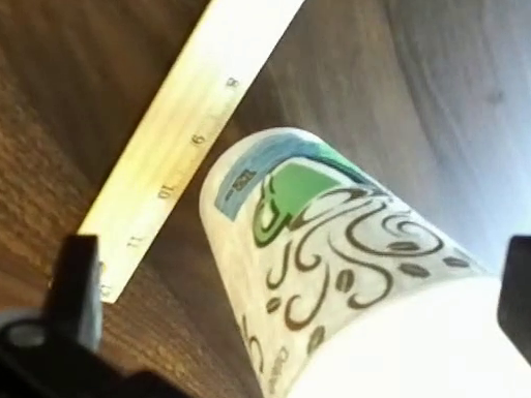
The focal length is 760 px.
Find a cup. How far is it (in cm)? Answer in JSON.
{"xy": [383, 354], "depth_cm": 20.2}
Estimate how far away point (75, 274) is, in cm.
13.8
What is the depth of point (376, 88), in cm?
30.3
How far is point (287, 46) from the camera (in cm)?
28.0
